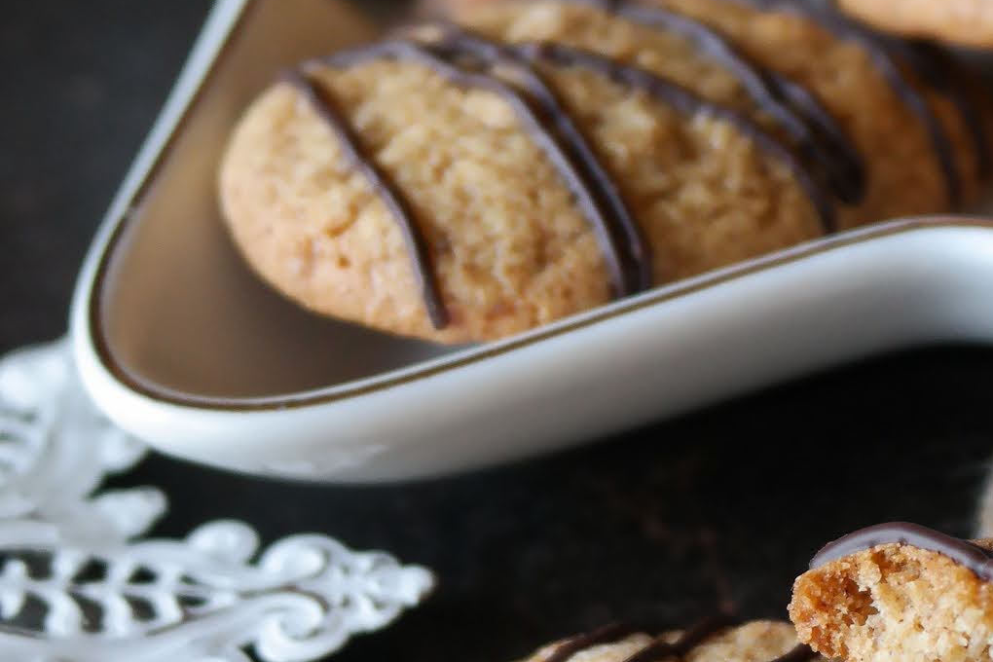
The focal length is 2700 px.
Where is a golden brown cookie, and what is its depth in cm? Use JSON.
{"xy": [585, 158], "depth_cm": 24.9}
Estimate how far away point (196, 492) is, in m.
0.263
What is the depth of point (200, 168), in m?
0.265
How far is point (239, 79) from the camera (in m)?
0.276
